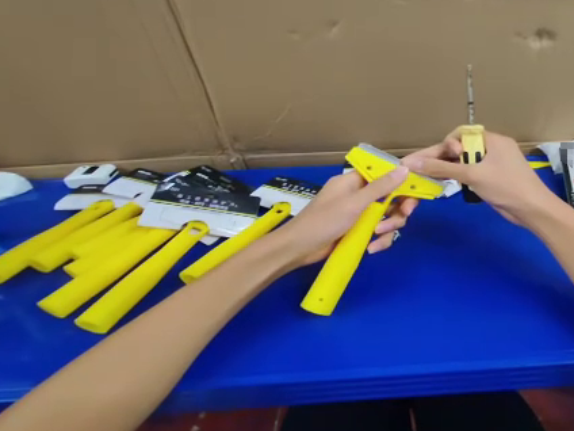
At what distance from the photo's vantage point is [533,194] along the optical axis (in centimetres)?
33.1

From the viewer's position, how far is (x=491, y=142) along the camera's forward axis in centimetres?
36.0

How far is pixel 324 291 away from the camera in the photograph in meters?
0.396

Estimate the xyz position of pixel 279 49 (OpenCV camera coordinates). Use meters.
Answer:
(-0.012, -0.266, 0.505)

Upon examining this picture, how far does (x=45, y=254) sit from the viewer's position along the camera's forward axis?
1.820 ft

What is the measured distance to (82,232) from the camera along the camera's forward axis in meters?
0.577

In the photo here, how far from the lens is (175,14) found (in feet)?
1.679

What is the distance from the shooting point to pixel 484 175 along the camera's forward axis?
0.351 metres

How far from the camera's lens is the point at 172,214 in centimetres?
53.3

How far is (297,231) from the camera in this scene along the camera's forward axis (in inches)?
15.43
